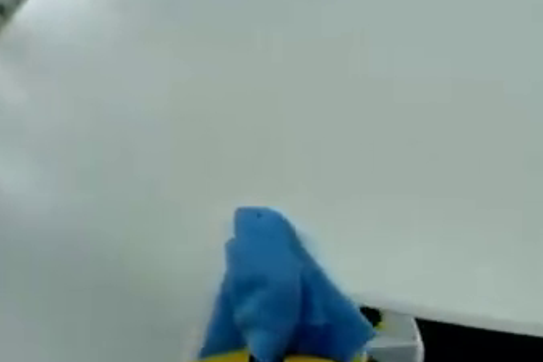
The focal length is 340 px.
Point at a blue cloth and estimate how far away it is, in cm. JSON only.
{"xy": [280, 306], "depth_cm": 10.2}
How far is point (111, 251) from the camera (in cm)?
17.9
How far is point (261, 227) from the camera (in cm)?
11.8
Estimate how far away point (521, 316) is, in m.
0.101
